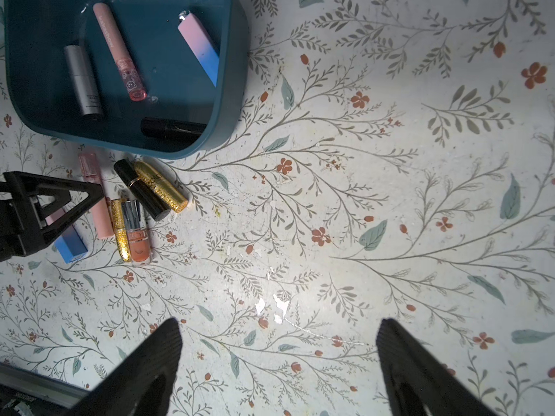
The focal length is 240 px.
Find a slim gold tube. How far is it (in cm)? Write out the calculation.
Position in the image: (164, 189)
Edge pixels: (135, 161), (184, 208)
Span in the image = √((184 - 135)² + (208 - 161)²) = 68 px
Physical span ≈ 7.5 cm
Distance from the camera = focal length · physical span / span in the image = 240 · 7.5 / 68 = 26.5 cm
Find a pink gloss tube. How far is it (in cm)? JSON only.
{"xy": [104, 16], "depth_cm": 26.0}
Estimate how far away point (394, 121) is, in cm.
21.8
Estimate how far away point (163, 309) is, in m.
0.311
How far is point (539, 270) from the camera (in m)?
0.201
